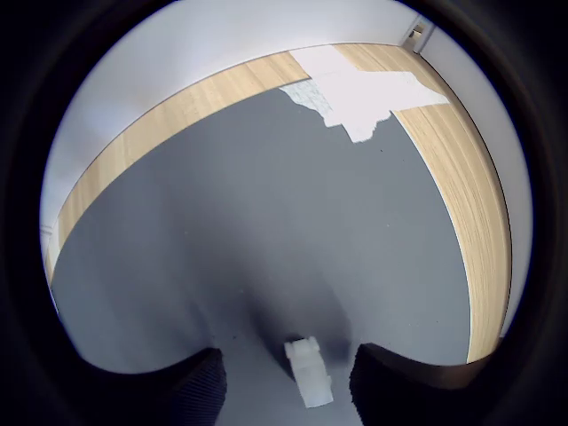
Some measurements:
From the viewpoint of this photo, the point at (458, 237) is 9.9 cm away.
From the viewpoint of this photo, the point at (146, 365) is 7.8 cm away.
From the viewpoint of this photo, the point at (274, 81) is 10.5 cm away.
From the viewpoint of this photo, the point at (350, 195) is 9.7 cm away.
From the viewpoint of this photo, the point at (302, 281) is 9.1 cm away.
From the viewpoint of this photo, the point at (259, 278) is 9.0 cm away.
